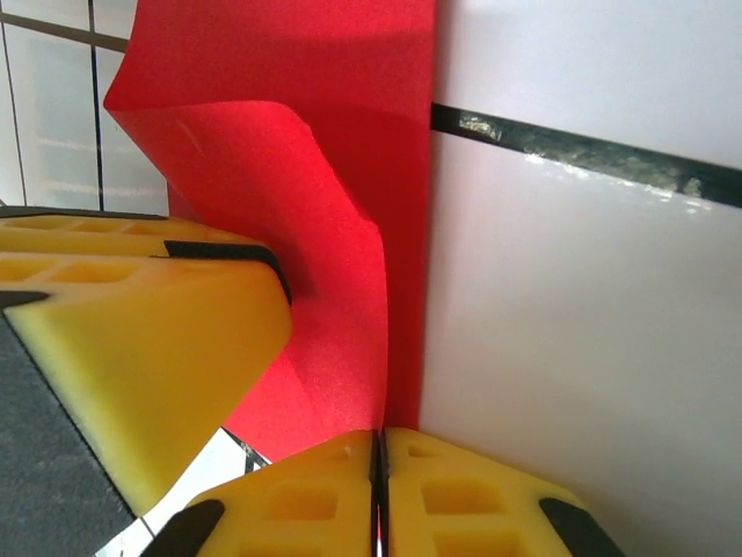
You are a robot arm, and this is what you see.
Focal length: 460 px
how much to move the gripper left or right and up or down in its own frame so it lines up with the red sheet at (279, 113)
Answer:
2 cm left, then 6 cm up
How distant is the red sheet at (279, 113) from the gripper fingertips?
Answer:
7 cm
